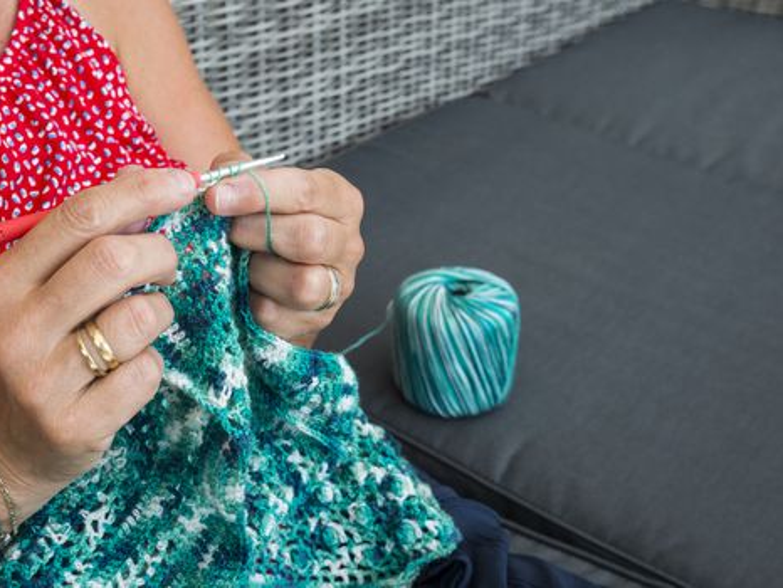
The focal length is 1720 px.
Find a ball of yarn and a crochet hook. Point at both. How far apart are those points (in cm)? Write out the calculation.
Ball of yarn: pixel (454, 340), depth ≈ 91.7 cm
Crochet hook: pixel (31, 220), depth ≈ 66.6 cm
Difference in the image plane ≈ 20.5 cm
Depth difference = 91.7 - 66.6 = 25.1 cm
Straight-line distance = √(difference in the image plane² + depth difference²) = √(20.5² + 25.1²) = 32.4 cm
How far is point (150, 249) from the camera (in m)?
0.602
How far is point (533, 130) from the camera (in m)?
1.214
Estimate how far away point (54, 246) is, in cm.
59.4
